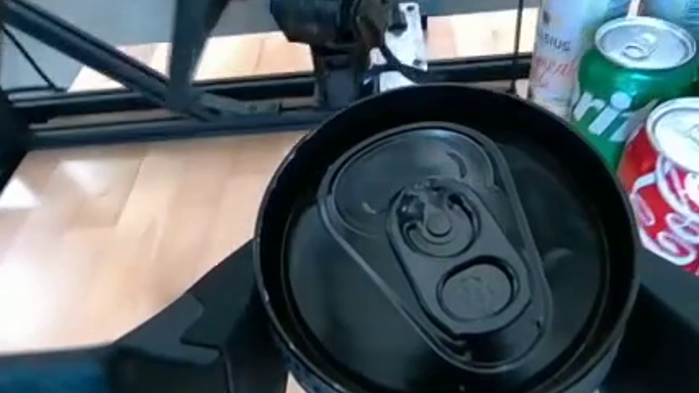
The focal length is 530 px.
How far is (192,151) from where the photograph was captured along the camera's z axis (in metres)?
0.548

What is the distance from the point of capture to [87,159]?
56.0 centimetres

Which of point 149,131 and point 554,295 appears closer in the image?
point 554,295

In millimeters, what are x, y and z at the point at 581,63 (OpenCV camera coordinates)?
(147, -85, 324)

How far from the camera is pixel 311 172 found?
90 mm

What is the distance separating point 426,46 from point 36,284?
0.463 metres

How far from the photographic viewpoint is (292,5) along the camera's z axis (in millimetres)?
421

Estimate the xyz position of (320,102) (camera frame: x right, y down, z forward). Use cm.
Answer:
(-2.9, -9.5, 53.2)

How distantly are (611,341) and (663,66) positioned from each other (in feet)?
0.921

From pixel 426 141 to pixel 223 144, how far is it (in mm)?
484

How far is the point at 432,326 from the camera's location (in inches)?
3.00

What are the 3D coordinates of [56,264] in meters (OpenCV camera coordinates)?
(-0.251, 0.058, 0.469)

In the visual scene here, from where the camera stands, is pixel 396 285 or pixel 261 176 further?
pixel 261 176

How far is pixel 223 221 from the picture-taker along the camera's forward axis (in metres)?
0.479

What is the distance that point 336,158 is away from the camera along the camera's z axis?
0.298ft

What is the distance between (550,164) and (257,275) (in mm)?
51

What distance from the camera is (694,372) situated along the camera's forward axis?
0.066 m

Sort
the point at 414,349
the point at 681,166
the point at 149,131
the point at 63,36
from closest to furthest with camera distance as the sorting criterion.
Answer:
1. the point at 414,349
2. the point at 681,166
3. the point at 63,36
4. the point at 149,131

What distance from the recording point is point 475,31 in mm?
633

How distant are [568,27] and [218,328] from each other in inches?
13.29

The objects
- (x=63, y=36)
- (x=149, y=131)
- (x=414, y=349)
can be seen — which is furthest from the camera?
(x=149, y=131)

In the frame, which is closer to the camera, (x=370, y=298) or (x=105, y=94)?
(x=370, y=298)
